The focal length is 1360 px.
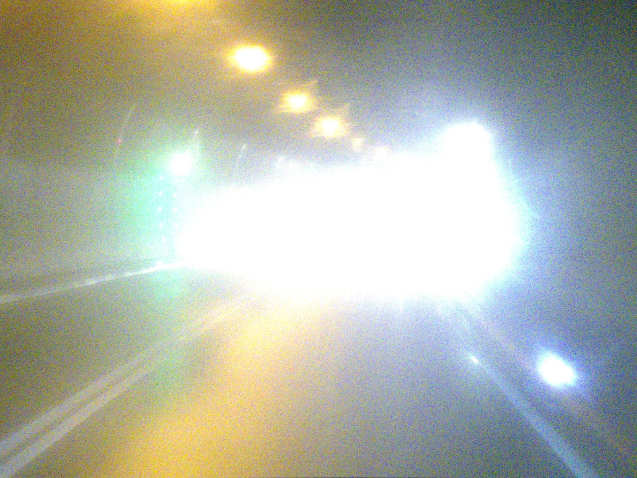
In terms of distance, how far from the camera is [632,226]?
16031mm

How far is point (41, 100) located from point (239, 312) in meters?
10.3

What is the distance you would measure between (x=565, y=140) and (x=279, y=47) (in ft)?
29.8

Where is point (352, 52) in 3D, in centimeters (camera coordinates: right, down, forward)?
(73, -405, 2982)

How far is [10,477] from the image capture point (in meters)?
7.83

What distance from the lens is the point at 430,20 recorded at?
25033 millimetres

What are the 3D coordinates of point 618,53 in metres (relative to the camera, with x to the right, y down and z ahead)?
(3.57, -2.18, 16.13)

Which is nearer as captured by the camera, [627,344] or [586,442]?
[586,442]

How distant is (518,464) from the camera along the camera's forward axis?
8500mm

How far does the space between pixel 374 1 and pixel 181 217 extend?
24148mm

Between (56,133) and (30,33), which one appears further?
(56,133)

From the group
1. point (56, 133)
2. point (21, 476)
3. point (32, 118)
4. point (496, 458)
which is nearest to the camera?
point (21, 476)

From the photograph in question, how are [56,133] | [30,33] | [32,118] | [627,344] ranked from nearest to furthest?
[627,344]
[30,33]
[32,118]
[56,133]

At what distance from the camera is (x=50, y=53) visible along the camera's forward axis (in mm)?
27238

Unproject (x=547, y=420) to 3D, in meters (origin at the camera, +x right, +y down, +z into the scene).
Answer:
(1.72, 1.35, 10.22)

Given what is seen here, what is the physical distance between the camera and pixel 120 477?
796 cm

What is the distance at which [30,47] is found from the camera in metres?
26.1

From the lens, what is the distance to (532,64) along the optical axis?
24043mm

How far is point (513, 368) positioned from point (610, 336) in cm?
236

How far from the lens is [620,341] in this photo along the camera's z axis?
14.8m

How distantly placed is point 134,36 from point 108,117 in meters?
8.19

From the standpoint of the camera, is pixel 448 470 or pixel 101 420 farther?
pixel 101 420

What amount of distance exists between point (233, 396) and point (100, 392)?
119cm
